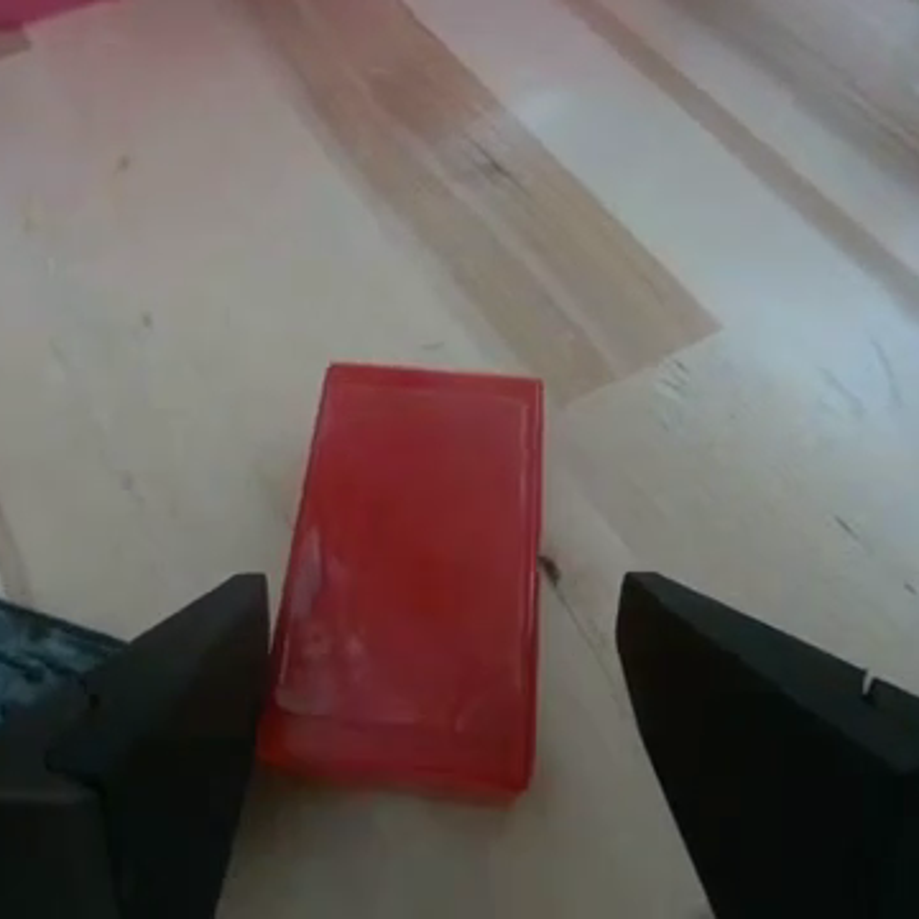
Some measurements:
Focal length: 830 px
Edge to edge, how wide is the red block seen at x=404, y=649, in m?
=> 0.029 metres
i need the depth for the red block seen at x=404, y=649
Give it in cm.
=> 9.2 centimetres
